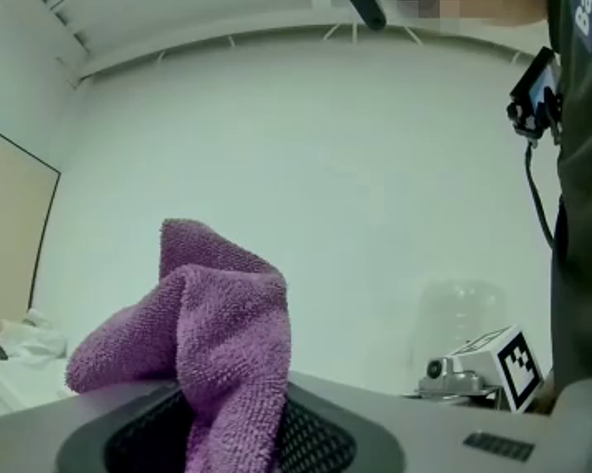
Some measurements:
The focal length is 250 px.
Q: Ranking the spot at (354,288) and the purple cloth at (227,359) by distance from the camera, which comes out farther?
A: The spot at (354,288)
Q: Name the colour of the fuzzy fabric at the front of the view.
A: The fuzzy fabric is purple.
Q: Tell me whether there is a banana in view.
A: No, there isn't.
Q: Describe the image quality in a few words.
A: Slightly soft, with a greenish tint.
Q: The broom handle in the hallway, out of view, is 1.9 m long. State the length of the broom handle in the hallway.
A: The broom handle is 1.9 m long.
